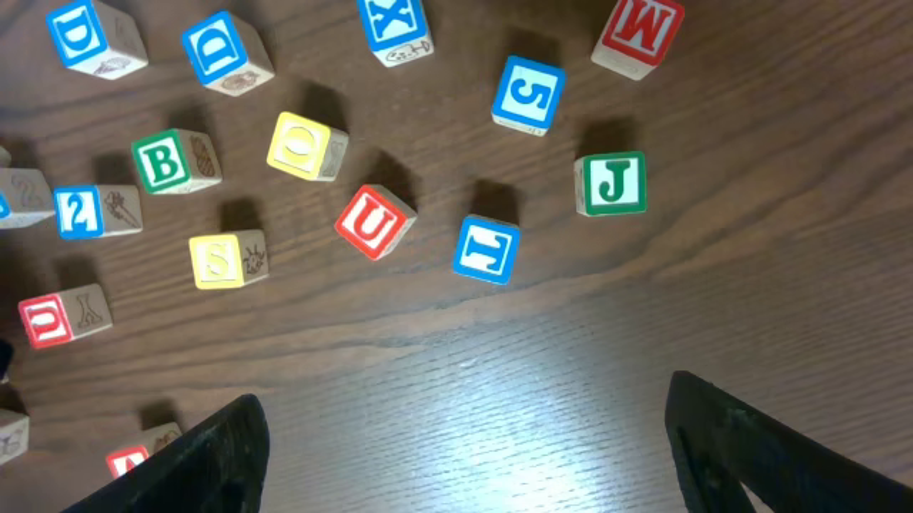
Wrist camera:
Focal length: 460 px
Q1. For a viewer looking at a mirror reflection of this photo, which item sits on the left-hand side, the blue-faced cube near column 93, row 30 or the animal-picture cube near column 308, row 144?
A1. The animal-picture cube.

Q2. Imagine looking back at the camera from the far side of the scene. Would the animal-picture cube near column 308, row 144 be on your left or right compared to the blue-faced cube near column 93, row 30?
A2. Left.

